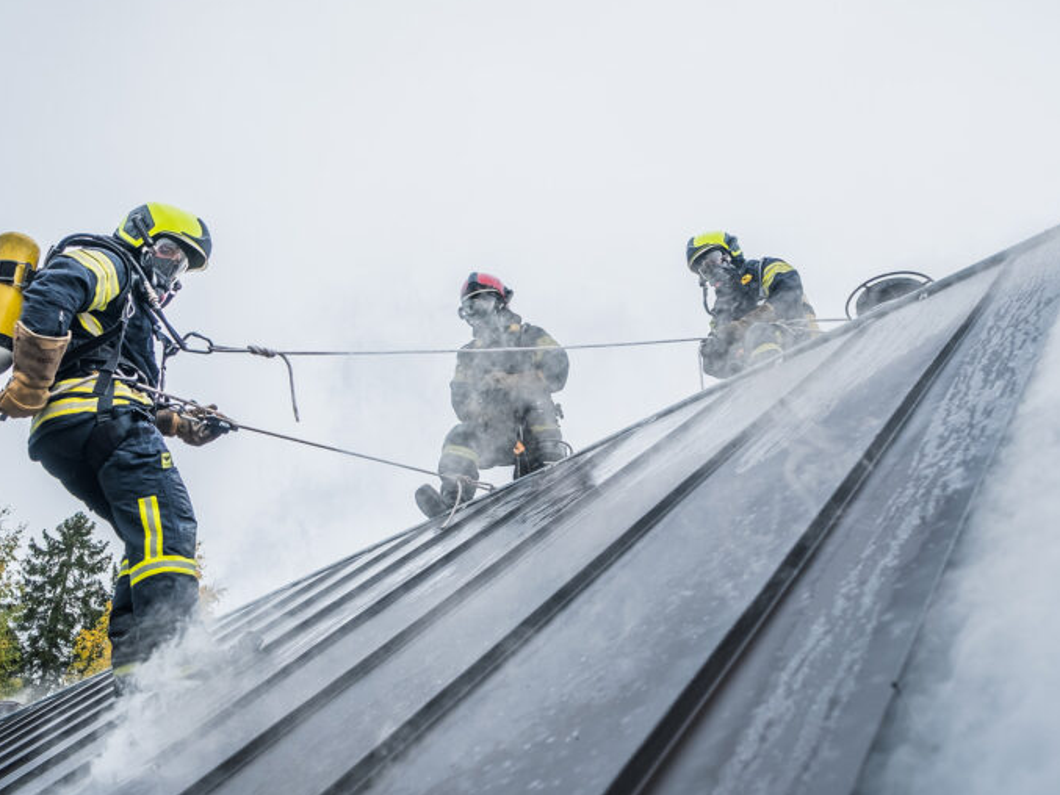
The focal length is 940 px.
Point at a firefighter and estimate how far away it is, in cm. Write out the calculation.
Pixel: (115, 410)
Endpoints: (94, 233), (146, 656)
Apparent span = √((146 - 94)² + (656 - 233)²) = 426 px
Actual span ≈ 156.5 cm
Depth = focal length × actual span / apparent span = 940 × 156.5 / 426 = 345.3 cm
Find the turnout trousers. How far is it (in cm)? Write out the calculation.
Pixel: (135, 514)
Endpoints: (94, 415), (169, 637)
Apparent span = √((169 - 94)² + (637 - 415)²) = 234 px
Actual span ≈ 85.2 cm
Depth = focal length × actual span / apparent span = 940 × 85.2 / 234 = 342.3 cm
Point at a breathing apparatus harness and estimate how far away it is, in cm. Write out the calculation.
Pixel: (118, 332)
Endpoints: (99, 412), (141, 254)
Apparent span = √((141 - 99)² + (412 - 254)²) = 163 px
Actual span ≈ 65.3 cm
Depth = focal length × actual span / apparent span = 940 × 65.3 / 163 = 376.6 cm
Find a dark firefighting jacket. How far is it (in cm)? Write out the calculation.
Pixel: (93, 326)
Endpoints: (79, 233), (104, 402)
Apparent span = √((104 - 79)² + (402 - 233)²) = 171 px
Actual span ≈ 65.3 cm
Depth = focal length × actual span / apparent span = 940 × 65.3 / 171 = 359.0 cm
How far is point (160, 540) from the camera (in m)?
3.334
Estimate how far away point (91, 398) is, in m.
3.469
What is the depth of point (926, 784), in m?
1.311
